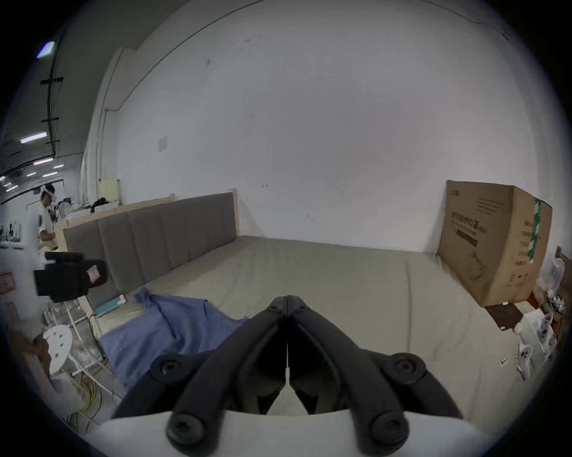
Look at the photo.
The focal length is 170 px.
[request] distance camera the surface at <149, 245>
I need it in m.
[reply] 0.624 meters
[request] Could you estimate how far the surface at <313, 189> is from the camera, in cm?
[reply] 106.5 centimeters
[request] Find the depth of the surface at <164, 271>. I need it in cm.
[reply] 70.1 centimeters
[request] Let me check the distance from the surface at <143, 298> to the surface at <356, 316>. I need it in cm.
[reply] 75.3 centimeters
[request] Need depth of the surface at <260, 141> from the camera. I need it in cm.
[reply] 109.8 centimeters
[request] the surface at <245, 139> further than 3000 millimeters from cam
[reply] no
